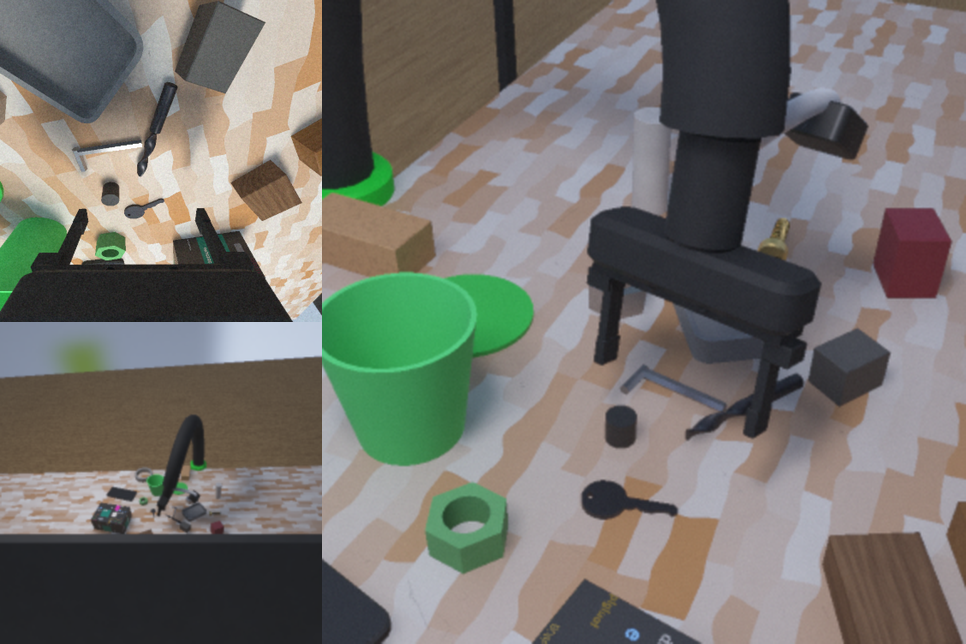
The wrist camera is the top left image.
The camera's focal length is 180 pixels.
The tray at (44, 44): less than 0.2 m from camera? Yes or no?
Yes.
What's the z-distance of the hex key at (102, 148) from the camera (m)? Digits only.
0.156
